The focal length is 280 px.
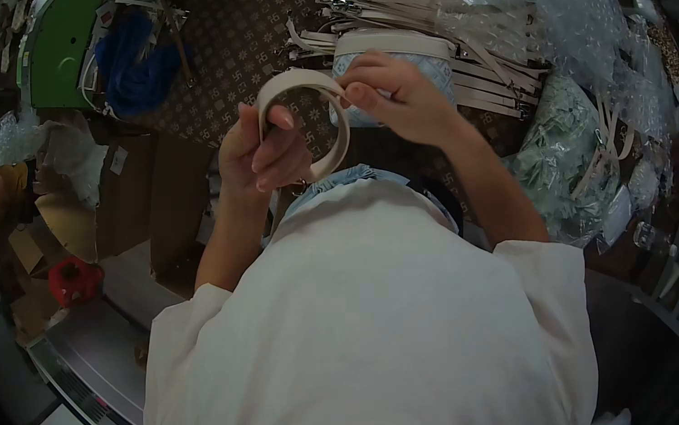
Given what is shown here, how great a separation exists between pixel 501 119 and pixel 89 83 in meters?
1.062

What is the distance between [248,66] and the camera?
502mm

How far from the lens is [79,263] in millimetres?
1483

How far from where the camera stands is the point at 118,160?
2.279 feet

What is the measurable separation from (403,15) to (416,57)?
109 millimetres

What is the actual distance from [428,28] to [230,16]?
1.398 feet

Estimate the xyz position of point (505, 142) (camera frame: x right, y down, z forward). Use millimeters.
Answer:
(337, -134, 477)

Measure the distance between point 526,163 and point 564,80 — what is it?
8.26 inches

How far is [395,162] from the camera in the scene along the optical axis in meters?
0.514

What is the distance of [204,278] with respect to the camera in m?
0.320

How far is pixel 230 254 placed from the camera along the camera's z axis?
0.298 m

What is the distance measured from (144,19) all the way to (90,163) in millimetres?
900

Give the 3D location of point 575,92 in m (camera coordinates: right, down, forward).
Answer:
(0.480, -0.227, 0.368)

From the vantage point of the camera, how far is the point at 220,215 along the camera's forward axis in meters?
0.288

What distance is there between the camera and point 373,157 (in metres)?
0.516

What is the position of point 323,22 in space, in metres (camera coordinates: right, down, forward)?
(-0.029, -0.367, 0.449)

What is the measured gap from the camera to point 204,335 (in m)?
0.194
